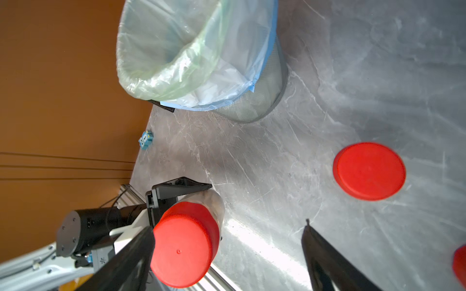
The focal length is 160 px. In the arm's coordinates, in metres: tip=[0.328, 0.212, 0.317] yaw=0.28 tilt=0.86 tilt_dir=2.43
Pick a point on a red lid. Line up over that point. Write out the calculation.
Red lid: at (369, 171)
Where the gripper would land: (305, 197)
Error right in the picture ≈ 0.093 m
Error up in the picture ≈ 0.041 m
Picture right, in the arm's axes = (cos(yaw), sin(yaw)) = (cos(0.28), sin(0.28)) = (0.961, 0.276)
Picture up, in the arm's axes = (-sin(yaw), cos(yaw)) = (-0.276, 0.961)
Move = error right * picture right + error up * picture up = 0.093 * (0.961, 0.276) + 0.041 * (-0.276, 0.961) = (0.078, 0.065) m
New position = tip + move = (0.328, 0.212) + (0.078, 0.065) = (0.406, 0.277) m
Length of the move = sqrt(0.078^2 + 0.065^2) = 0.102 m
Lined up to begin with (within 0.02 m)? 0.102 >= 0.02, so no
